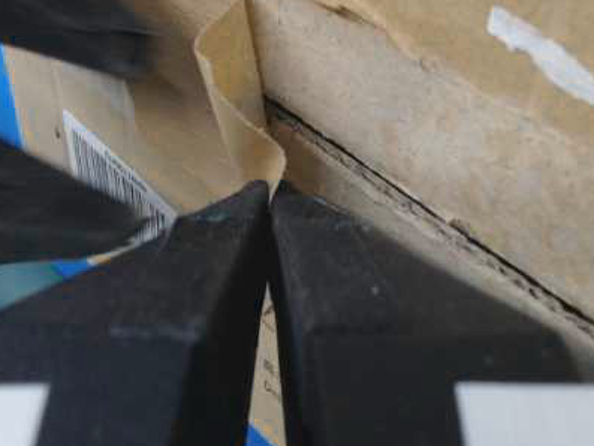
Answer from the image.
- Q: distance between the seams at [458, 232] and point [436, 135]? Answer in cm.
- Roughly 1.5 cm.
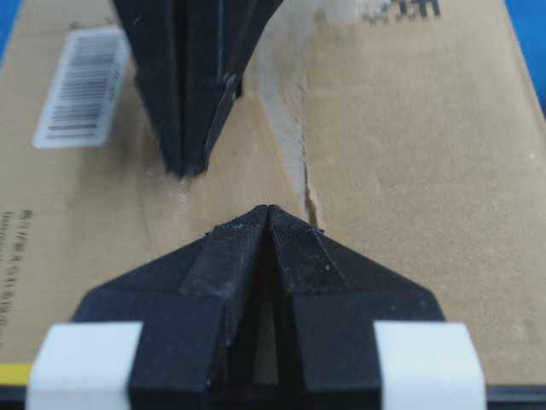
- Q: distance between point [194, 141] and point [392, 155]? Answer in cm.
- Roughly 5.2 cm.
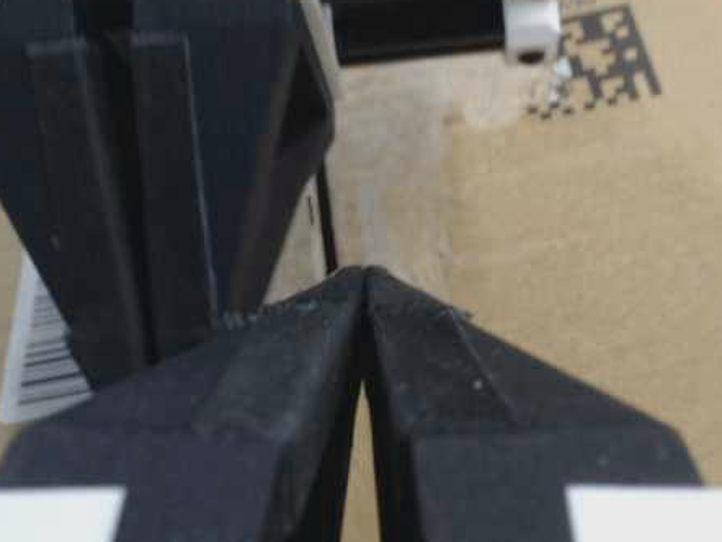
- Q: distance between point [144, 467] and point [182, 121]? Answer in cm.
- Roughly 6.3 cm.
